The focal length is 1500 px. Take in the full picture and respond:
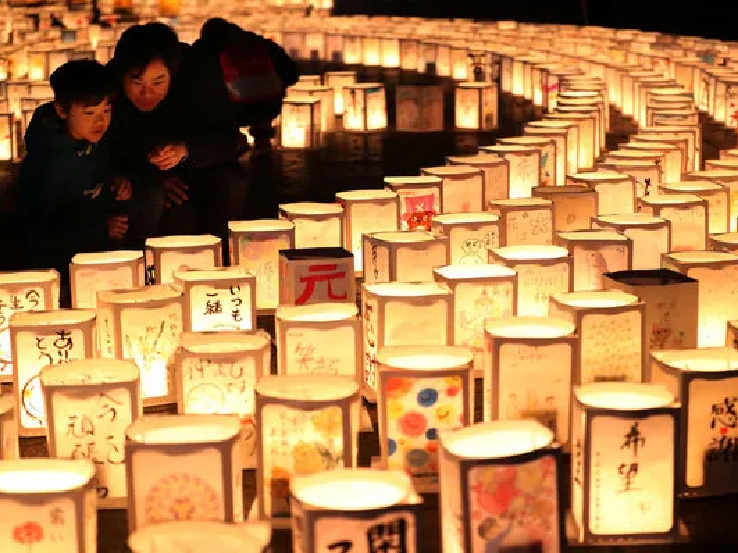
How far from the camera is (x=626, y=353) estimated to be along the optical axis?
3.39 m

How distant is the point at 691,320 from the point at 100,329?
1459 millimetres

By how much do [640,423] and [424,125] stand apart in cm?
613

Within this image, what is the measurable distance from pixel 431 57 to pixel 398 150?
4.08 m

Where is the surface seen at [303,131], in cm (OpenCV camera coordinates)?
(-36, -79, 817)

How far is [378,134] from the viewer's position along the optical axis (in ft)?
28.6

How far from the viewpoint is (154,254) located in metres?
4.42

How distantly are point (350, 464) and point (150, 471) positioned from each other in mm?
406

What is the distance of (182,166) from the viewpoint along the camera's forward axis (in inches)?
229

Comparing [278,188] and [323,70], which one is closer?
[278,188]

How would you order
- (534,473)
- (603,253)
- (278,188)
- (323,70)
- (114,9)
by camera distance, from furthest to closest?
(114,9) → (323,70) → (278,188) → (603,253) → (534,473)

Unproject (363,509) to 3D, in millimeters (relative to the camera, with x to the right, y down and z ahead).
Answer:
(-9, 372, 2397)

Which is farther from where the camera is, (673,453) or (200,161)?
(200,161)

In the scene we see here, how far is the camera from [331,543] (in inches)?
95.3

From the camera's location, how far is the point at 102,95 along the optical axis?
184 inches

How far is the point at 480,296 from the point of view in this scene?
3.76 m

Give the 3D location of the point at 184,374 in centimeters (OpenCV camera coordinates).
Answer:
(-40, 21, 321)

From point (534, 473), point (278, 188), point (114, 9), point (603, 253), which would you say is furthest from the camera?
point (114, 9)

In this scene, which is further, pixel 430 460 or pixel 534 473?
pixel 430 460

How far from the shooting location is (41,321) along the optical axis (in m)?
3.56

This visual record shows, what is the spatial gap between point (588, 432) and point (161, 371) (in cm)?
129

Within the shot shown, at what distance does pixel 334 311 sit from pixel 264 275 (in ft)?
3.52

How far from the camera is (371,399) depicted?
367cm
